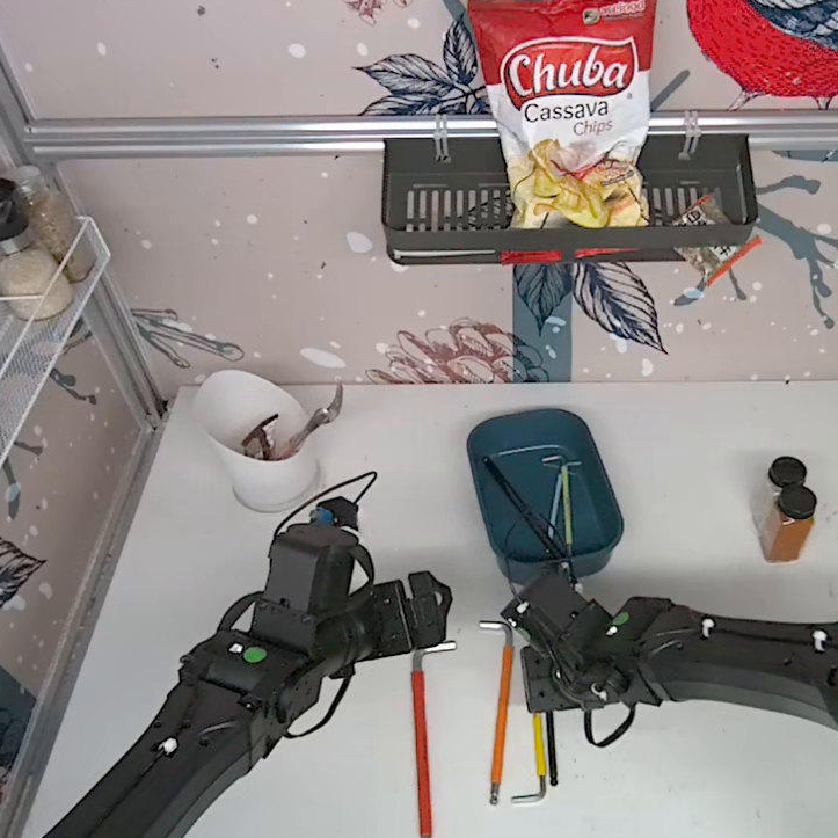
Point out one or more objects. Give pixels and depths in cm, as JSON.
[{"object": "thin black hex key", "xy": [548, 544], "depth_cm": 106.2}, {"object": "white ceramic utensil cup", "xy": [257, 425], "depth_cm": 104.9}]
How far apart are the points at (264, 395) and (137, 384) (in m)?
0.28
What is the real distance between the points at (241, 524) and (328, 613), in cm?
49.2
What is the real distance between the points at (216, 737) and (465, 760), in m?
0.41
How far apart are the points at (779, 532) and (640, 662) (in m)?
0.42
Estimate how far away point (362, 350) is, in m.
1.23
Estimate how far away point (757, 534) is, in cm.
107.5
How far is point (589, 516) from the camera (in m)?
1.09
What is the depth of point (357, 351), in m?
1.23
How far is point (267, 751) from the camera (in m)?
0.58
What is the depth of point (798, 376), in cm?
126.3
